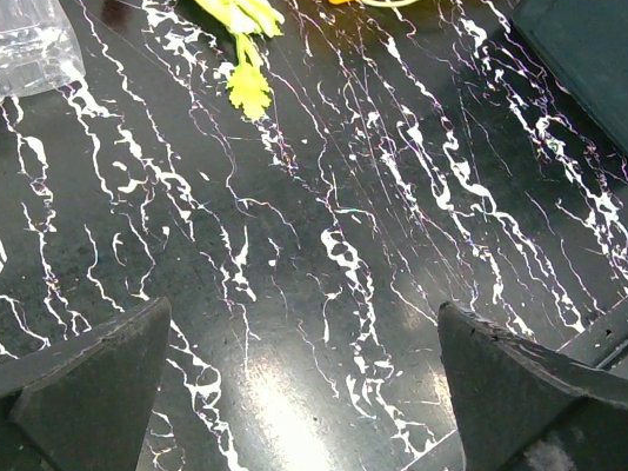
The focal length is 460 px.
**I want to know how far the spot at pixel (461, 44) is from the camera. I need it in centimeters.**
54.8 cm.

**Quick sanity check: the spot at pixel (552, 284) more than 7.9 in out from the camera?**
Yep.

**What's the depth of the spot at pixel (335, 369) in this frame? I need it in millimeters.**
Looks like 370 mm.

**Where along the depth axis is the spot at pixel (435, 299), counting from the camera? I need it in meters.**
I'd say 0.418 m.

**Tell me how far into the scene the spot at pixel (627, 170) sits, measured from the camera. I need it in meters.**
That's 0.554 m.

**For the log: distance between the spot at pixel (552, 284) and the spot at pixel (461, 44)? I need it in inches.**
approx 11.6 in

